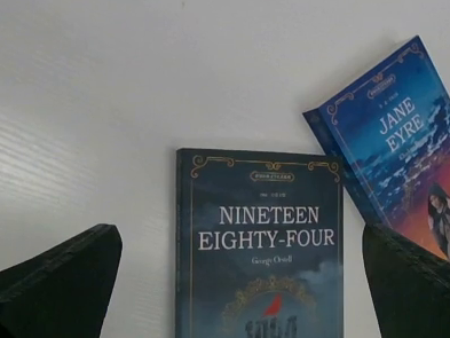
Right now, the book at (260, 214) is 8.1 inches from the gripper tips.
